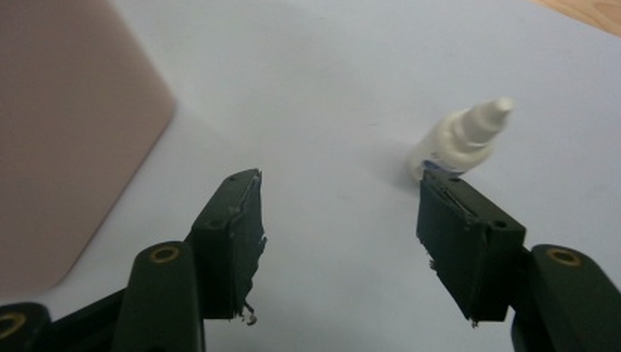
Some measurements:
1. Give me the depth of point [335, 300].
Relative to the camera, point [335, 300] sits at a depth of 18.8 cm.
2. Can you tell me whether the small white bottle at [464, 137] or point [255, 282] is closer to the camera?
Between the small white bottle at [464, 137] and point [255, 282], the one closer to the camera is the small white bottle at [464, 137].
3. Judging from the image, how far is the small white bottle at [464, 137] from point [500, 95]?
The real-world distance between the small white bottle at [464, 137] and point [500, 95] is approximately 10.6 cm.
